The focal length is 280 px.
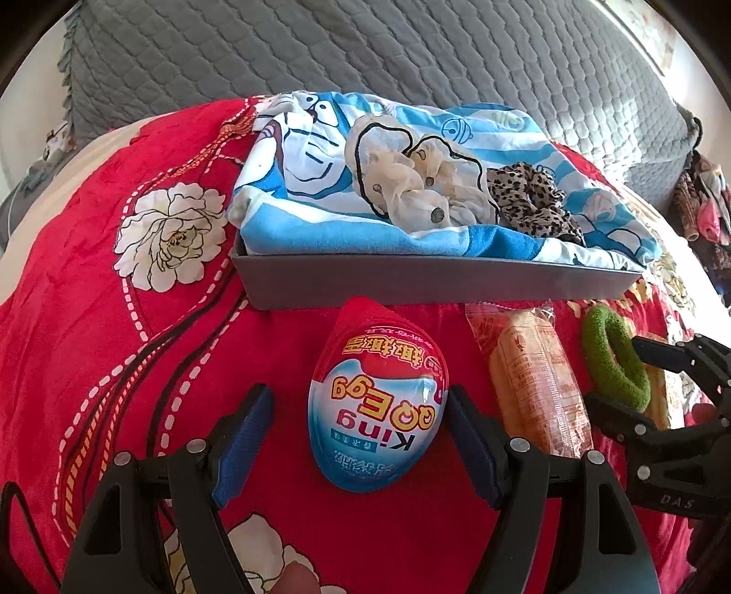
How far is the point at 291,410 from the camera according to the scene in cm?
11.2

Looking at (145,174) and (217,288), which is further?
(145,174)

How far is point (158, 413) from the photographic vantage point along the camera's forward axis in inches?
3.72

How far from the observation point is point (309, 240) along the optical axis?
103 mm

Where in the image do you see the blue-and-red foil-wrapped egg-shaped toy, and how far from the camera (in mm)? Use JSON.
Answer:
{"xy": [379, 406], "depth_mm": 83}

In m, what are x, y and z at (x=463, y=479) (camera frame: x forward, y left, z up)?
(0.101, -0.044, -0.072)

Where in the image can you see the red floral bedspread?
(114, 342)

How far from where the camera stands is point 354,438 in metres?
0.082

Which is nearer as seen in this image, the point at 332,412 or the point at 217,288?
the point at 332,412

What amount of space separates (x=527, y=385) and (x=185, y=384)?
15.0cm

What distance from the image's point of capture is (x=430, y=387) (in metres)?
0.090

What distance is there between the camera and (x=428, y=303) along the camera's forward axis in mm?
147

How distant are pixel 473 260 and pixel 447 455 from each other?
3.46 inches

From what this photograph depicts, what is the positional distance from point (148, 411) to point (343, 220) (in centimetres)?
11.9

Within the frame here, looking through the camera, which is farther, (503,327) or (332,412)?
(503,327)

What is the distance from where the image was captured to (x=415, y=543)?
0.084 meters

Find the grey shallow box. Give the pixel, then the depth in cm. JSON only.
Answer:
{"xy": [435, 279], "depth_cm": 13.0}

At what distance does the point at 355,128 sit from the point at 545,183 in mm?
158

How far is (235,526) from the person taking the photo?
81 millimetres

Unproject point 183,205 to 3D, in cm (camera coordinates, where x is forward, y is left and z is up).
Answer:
(16.2, 12.7, 7.7)
